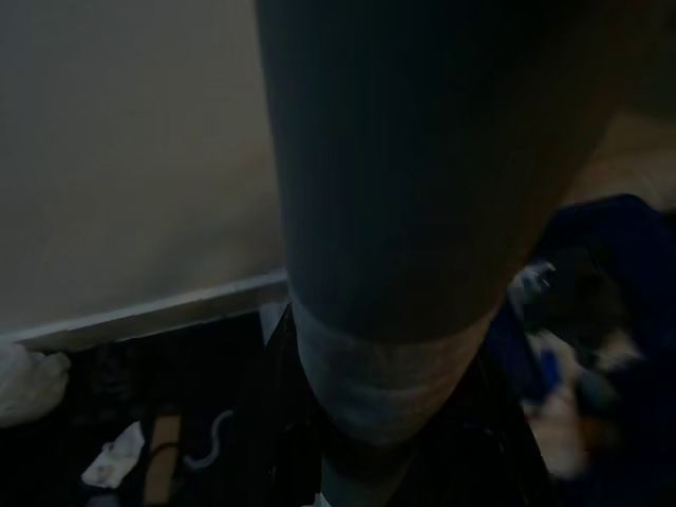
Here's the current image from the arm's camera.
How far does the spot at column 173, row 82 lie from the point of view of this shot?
15.5 inches from the camera.
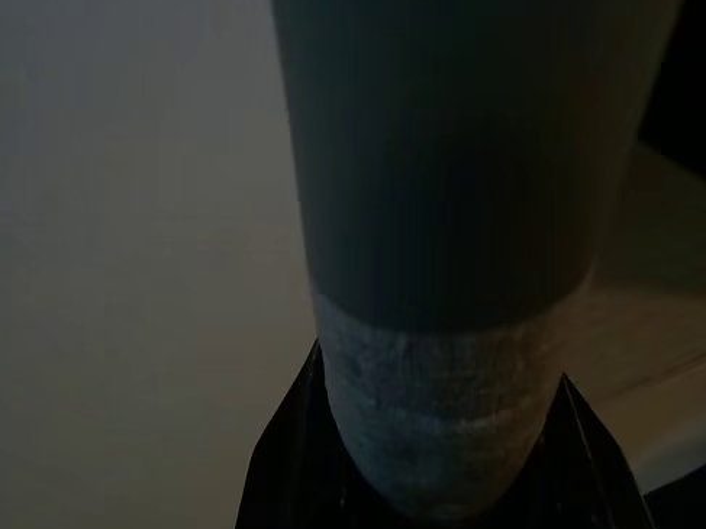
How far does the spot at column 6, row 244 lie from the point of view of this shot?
15.5 inches from the camera.
